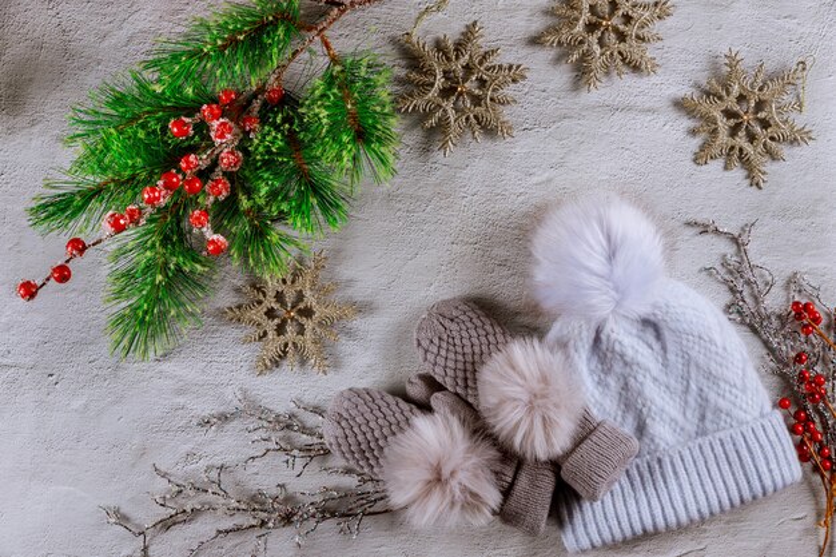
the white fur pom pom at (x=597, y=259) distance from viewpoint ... 86.6 cm
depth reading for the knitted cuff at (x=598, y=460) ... 86.5 cm
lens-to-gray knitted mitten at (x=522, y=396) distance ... 85.3 cm
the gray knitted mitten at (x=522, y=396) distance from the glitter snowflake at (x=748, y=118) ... 31.9 cm
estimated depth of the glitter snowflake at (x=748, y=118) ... 92.0 cm
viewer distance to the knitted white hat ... 90.3 cm
